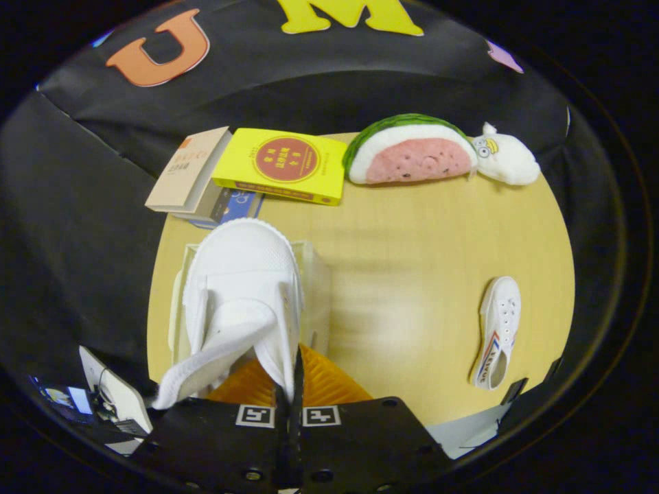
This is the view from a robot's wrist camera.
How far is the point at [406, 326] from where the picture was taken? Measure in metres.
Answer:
0.341 m
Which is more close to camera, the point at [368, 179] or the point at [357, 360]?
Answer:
the point at [357, 360]
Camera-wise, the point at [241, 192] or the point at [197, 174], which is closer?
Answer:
the point at [197, 174]
